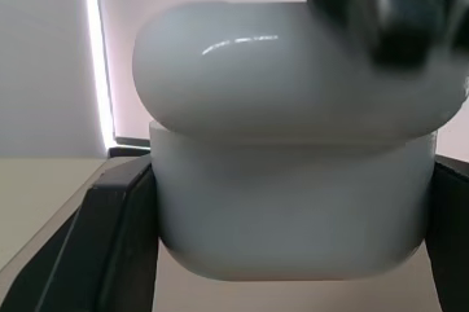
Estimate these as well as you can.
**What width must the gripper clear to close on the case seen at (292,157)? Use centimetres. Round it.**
That'd be about 5 cm.

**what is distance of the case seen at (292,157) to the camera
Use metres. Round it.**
Its depth is about 0.08 m.

